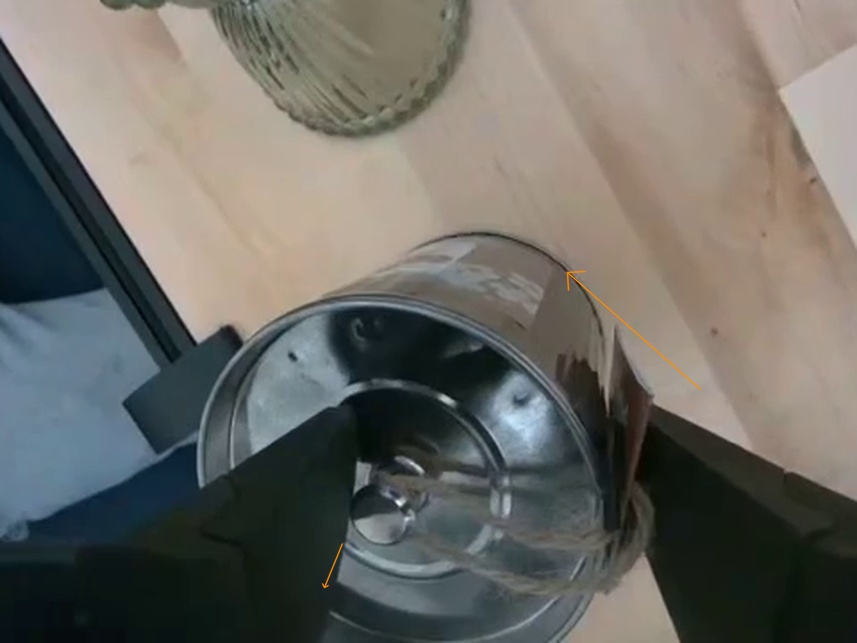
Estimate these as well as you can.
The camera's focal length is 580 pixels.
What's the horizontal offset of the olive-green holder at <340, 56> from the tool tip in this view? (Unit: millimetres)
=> left by 40 mm
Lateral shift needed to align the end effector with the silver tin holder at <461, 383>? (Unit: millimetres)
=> left by 6 mm
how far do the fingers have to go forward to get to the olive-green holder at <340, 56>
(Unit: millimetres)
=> 95 mm
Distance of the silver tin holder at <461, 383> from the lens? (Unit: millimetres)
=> 99 mm
